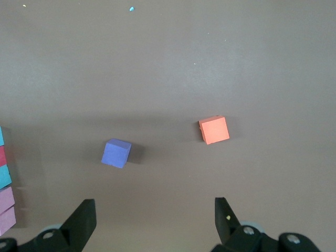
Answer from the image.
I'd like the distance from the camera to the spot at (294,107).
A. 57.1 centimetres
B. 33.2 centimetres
A
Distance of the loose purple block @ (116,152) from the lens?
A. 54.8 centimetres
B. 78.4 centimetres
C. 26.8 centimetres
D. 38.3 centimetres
A
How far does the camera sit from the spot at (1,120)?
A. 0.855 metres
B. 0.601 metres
B
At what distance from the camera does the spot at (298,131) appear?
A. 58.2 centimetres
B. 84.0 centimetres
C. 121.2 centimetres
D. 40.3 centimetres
A
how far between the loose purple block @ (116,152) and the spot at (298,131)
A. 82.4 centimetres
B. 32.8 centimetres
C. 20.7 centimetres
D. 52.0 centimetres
D
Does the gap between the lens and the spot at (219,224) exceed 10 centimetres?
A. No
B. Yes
B
